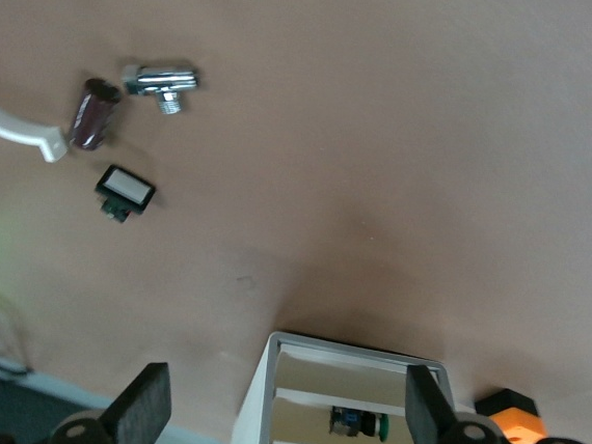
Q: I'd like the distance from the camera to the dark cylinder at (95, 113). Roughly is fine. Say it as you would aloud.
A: three hundred fifty-two millimetres
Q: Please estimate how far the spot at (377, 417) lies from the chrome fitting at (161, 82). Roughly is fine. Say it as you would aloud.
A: four hundred eighty-five millimetres
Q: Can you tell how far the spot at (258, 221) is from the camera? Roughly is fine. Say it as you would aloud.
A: four hundred fifty millimetres
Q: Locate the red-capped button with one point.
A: no red-capped button in view
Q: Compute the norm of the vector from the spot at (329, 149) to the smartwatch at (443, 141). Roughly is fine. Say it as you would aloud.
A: can't see any smartwatch
